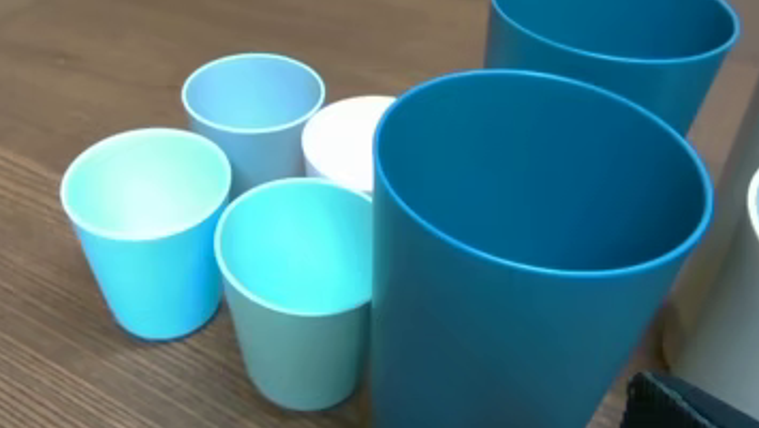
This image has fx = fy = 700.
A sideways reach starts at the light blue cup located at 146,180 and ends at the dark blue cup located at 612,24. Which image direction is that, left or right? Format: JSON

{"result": "right"}

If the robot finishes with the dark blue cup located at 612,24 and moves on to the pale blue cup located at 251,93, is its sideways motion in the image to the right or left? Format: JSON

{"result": "left"}

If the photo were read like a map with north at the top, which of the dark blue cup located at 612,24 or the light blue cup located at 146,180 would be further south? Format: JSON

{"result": "the light blue cup"}

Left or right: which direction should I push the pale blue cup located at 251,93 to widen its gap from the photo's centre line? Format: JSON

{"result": "left"}

